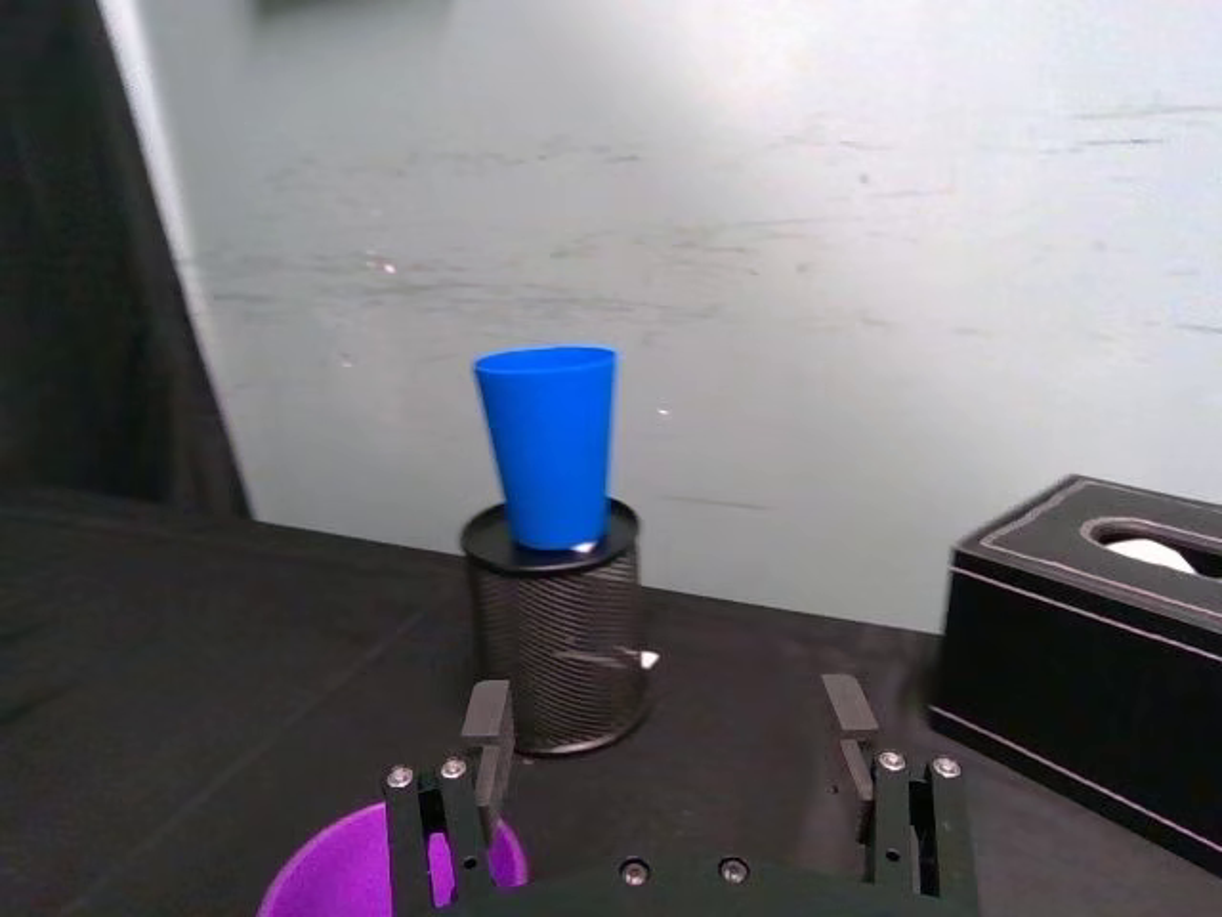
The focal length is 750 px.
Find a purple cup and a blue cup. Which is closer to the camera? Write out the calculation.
Purple cup: pixel (337, 877), depth ≈ 21.0 cm
Blue cup: pixel (548, 396), depth ≈ 30.7 cm
Depths: 21.0 < 30.7
Answer: purple cup
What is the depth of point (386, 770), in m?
0.34
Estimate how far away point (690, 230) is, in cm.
68.4
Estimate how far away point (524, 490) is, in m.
0.33
